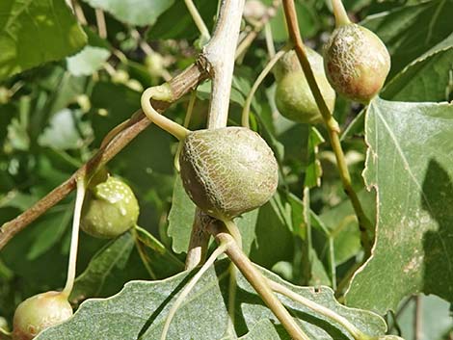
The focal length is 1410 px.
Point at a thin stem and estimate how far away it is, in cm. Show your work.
Pixel: (74, 237)
Opposite edges: (66, 298), (82, 177)
Apparent span = sqrt((82 - 66)^2 + (298 - 177)^2) = 122 px
True span ≈ 2.3 cm
Distance from the camera = focal length * true span / apparent span = 1410 * 2.3 / 122 = 26.6 cm
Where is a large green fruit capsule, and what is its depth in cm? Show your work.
Pixel: (227, 170)
Opposite edges: (180, 154), (276, 187)
Apparent span = sqrt((276 - 180)^2 + (187 - 154)^2) = 102 px
True span ≈ 1.7 cm
Distance from the camera = focal length * true span / apparent span = 1410 * 1.7 / 102 = 23.5 cm
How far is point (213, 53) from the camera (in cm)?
26.7
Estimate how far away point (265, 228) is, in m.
0.314
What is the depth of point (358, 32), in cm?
27.8
